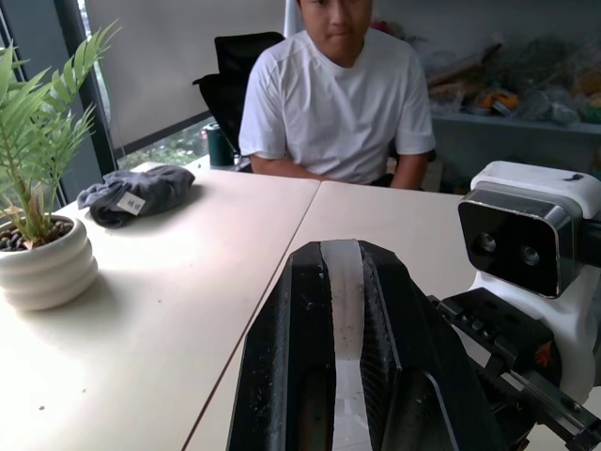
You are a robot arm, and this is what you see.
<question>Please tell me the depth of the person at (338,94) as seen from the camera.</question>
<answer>0.882 meters</answer>
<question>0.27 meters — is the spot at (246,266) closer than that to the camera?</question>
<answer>no</answer>
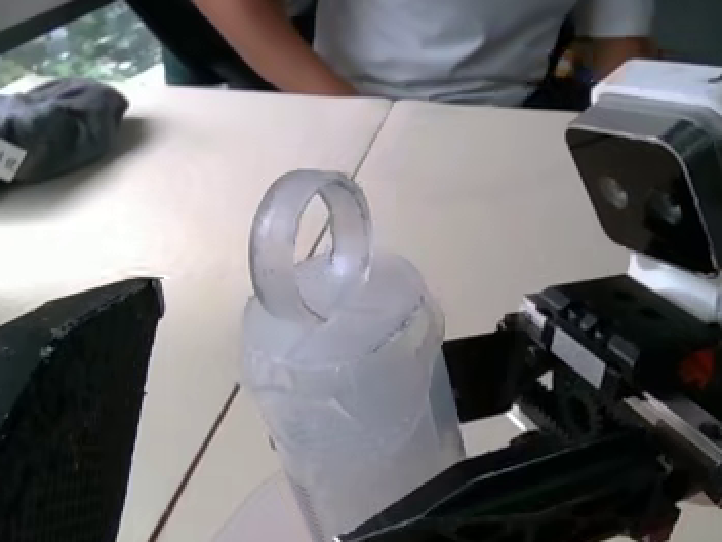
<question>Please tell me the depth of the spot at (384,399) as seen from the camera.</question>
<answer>0.157 meters</answer>
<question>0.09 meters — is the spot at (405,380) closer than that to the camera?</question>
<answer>no</answer>
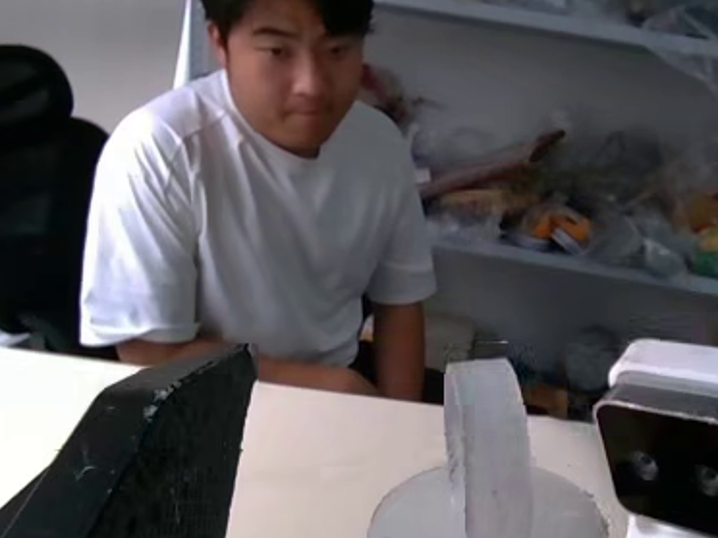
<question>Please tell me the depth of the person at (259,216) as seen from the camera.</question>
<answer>0.962 meters</answer>
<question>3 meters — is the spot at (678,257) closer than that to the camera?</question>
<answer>yes</answer>
